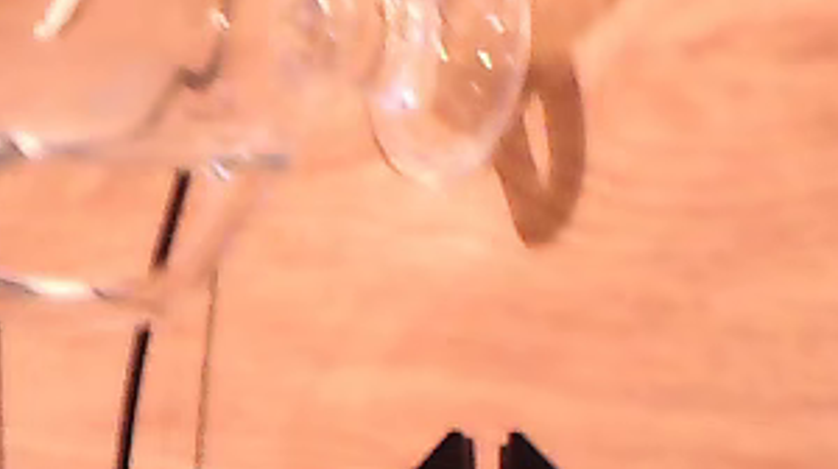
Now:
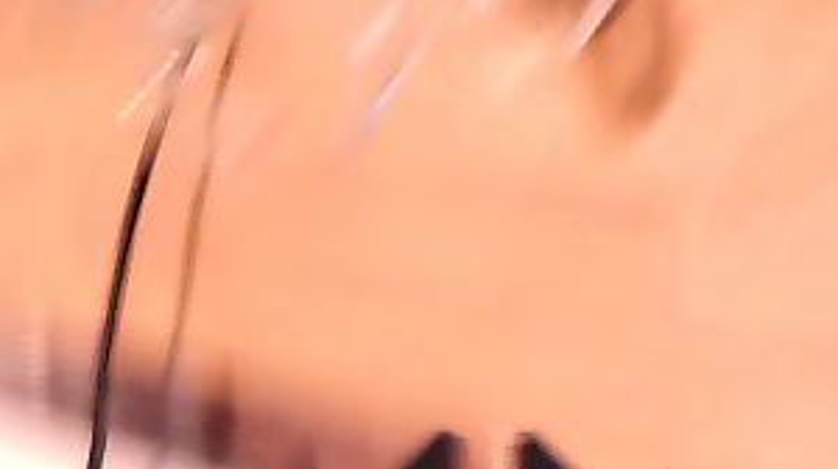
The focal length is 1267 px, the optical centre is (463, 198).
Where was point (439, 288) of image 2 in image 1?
[385, 458]
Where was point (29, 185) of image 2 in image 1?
[73, 378]
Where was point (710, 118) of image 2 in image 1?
[612, 225]
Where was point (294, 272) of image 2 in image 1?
[267, 450]
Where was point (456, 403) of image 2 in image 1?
out of view
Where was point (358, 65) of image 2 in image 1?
[307, 213]
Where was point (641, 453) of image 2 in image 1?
out of view
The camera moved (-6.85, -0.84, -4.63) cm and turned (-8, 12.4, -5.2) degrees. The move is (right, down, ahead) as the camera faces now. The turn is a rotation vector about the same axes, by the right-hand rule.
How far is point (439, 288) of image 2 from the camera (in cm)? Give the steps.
Match in image 1: (385, 458)
Lens distortion: small
Without the rotation = (385, 458) rotated by (8, -12.4, 5.2) degrees = (90, 263)
Disparity in x = 90 - 439 = -349 px
Pixels from centre = 90 - 463 = -373 px
Depth = (focal length · move right - pixels from centre · move ahead) / disparity = (1267 · (-6.85) - (-373) · (-4.63)) / (-349) = (-8678.95 - 1726.99) / (-349) = -10405.94 / (-349) = 29.8 cm
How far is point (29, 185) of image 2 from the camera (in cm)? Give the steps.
Match in image 1: (73, 378)
Lens distortion: small
Without the rotation = (73, 378) rotated by (8, -12.4, 5.2) degrees = (-257, 156)
Disparity in x = -257 - 29 = -286 px
Pixels from centre = -257 - 463 = -720 px
Depth = (focal length · move right - pixels from centre · move ahead) / disparity = (1267 · (-6.85) - (-720) · (-4.63)) / (-286) = (-8678.95 - 3333.6) / (-286) = -12012.55 / (-286) = 42.0 cm
